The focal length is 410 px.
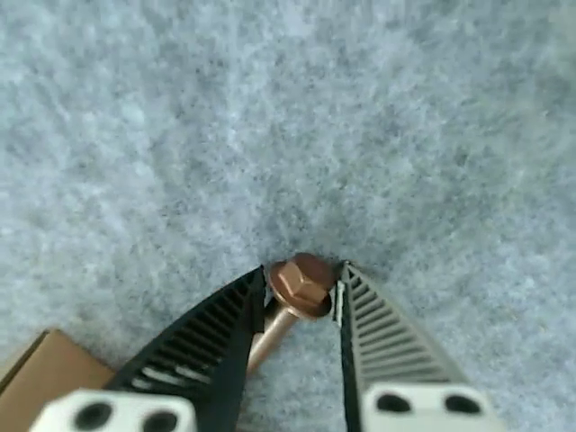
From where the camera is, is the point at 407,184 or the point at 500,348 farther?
the point at 500,348

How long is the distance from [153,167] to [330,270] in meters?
0.057

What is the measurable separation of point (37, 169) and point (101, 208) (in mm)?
18

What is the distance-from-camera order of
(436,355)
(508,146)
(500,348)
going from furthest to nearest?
(500,348) > (508,146) > (436,355)

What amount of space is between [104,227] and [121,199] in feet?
0.034

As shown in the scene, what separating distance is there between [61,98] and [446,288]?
0.390ft

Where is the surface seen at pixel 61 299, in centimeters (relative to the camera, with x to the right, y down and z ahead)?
(-6.9, 2.6, 12.5)

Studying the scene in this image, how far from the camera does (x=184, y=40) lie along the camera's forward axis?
3.73 inches

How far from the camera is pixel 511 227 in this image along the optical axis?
11.7cm

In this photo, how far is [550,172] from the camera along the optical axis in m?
0.110

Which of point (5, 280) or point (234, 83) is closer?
point (234, 83)

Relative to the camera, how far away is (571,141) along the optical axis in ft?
0.350

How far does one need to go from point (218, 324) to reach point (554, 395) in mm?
128

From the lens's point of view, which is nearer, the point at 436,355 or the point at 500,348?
the point at 436,355

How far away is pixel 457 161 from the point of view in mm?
108

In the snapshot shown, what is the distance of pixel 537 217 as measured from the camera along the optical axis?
0.116 meters

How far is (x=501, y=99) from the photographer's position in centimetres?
10.2

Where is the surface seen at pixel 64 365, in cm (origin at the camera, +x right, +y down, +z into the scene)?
(-6.9, 4.6, 12.5)

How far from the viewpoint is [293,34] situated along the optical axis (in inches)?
3.73

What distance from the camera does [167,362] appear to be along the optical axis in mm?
88

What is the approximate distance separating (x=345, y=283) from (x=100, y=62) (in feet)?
0.272

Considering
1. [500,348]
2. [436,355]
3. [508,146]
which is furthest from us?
[500,348]

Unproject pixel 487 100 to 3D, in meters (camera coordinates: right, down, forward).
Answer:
(0.050, -0.029, 0.102)
